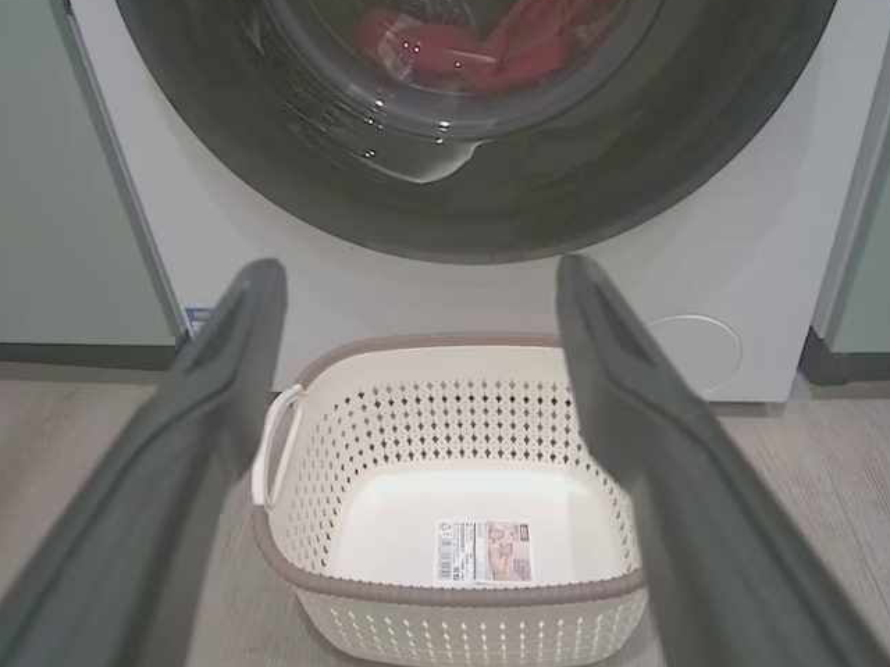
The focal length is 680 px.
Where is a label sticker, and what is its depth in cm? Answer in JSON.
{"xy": [481, 545], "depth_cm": 62.3}
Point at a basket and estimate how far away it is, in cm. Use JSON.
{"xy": [438, 487], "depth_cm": 68.1}
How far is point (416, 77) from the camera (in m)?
0.635
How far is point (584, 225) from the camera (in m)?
0.549
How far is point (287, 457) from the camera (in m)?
0.560
